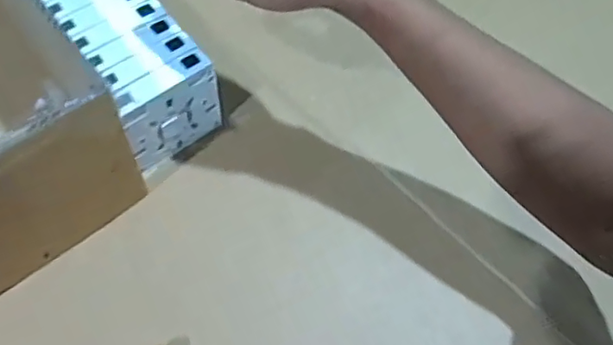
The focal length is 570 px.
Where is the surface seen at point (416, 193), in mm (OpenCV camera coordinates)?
(95, 18, 487)

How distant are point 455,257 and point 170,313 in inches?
9.36

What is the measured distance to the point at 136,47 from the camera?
437mm

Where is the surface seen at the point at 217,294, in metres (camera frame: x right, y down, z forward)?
(-0.074, 0.101, 0.466)

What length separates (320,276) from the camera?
47.0cm

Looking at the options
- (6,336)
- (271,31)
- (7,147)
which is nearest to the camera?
(7,147)

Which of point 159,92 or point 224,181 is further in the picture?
point 224,181

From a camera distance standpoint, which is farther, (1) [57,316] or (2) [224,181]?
(2) [224,181]

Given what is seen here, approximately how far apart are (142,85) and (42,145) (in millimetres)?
107

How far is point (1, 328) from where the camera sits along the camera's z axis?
412 millimetres

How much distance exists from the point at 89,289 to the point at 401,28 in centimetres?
30.3

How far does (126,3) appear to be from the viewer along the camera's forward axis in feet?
1.50

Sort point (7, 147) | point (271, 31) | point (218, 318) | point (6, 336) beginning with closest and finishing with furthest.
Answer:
1. point (7, 147)
2. point (6, 336)
3. point (218, 318)
4. point (271, 31)

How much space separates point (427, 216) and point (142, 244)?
23.9 centimetres

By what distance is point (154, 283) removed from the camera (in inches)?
17.94

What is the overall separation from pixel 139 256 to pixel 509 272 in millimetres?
302

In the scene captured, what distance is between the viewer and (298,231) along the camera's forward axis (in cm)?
47.7

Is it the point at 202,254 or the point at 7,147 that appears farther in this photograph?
the point at 202,254

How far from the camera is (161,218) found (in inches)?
18.46

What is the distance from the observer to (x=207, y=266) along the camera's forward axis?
469mm

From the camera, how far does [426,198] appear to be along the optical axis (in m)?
0.48

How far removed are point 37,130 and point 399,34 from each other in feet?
0.73

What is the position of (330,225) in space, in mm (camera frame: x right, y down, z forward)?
(20, 45, 475)
